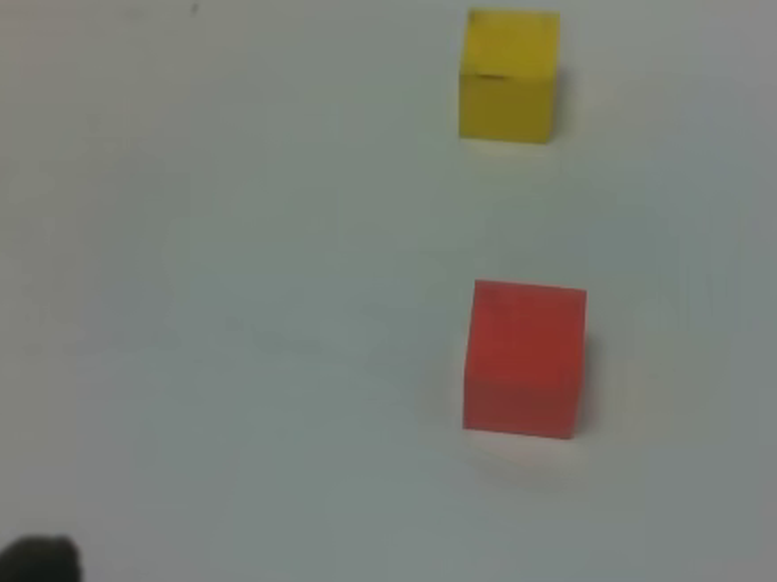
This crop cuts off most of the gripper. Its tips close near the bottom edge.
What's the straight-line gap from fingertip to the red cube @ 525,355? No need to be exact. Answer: About 25 cm.
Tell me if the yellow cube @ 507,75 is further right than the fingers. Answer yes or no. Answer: Yes.
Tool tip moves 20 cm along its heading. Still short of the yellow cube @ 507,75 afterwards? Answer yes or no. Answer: Yes.
